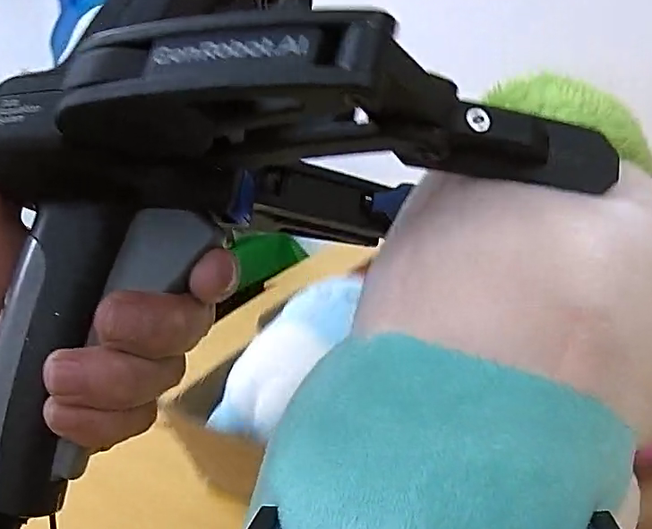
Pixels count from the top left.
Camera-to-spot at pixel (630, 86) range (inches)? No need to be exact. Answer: It's 29 in away.
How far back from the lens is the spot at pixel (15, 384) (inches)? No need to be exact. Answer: About 5 in.
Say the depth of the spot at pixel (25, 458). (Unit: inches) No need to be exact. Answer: Roughly 5 in from the viewpoint.
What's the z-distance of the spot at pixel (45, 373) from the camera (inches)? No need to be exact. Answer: I'd say 5 in.
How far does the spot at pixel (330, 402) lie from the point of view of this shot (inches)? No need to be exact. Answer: Around 5 in.
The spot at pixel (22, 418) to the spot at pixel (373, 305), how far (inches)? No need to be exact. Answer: About 4 in.
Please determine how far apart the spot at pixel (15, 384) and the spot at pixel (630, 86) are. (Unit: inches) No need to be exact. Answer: About 35 in.
